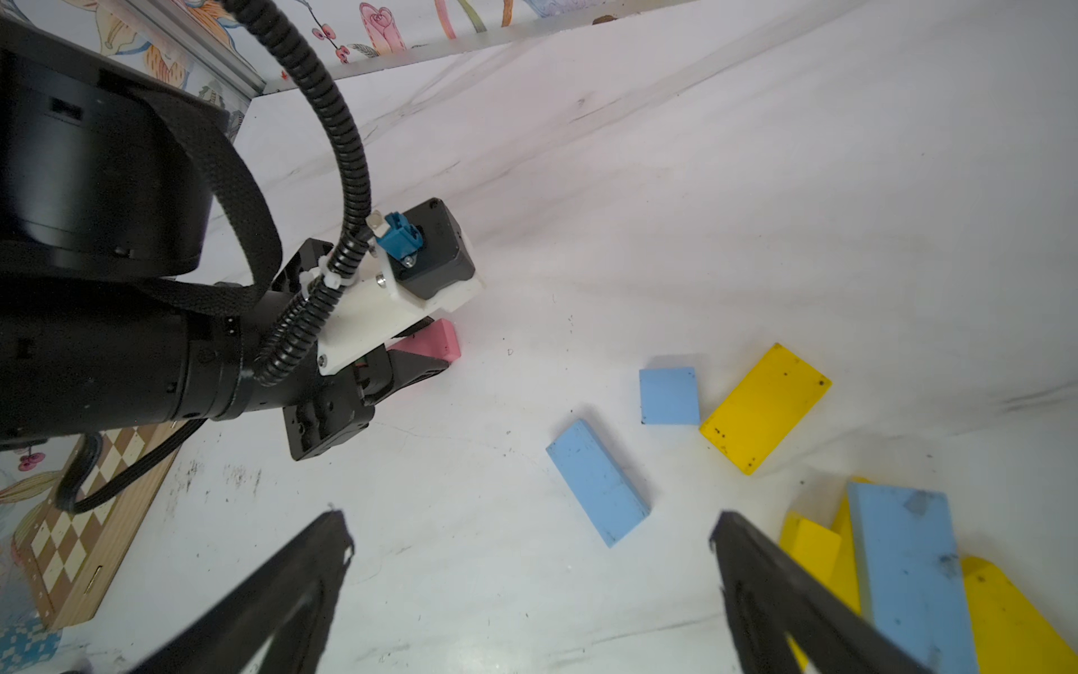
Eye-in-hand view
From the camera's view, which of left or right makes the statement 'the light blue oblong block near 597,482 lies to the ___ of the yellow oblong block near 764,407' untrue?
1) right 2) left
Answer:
1
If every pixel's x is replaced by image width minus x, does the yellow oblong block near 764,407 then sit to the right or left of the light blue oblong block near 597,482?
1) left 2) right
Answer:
1
